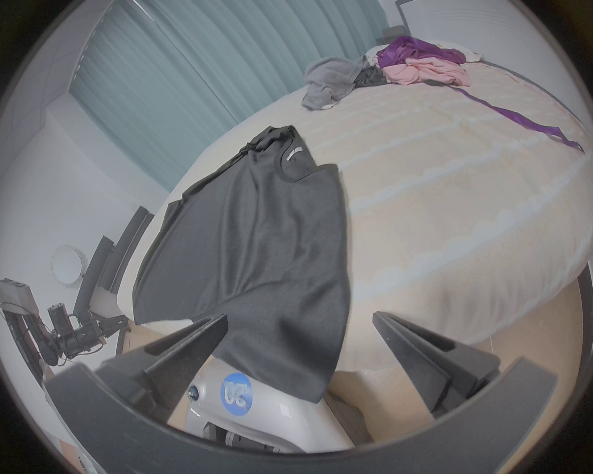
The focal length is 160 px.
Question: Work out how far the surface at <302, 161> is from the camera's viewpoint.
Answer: 22.8 centimeters

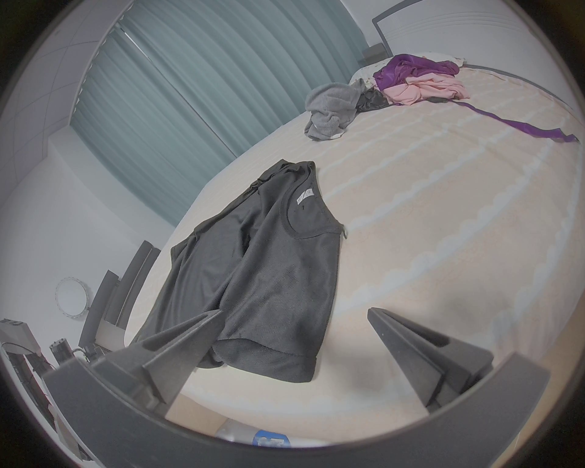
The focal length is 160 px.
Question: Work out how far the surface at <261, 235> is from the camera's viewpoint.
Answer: 22.8 centimeters

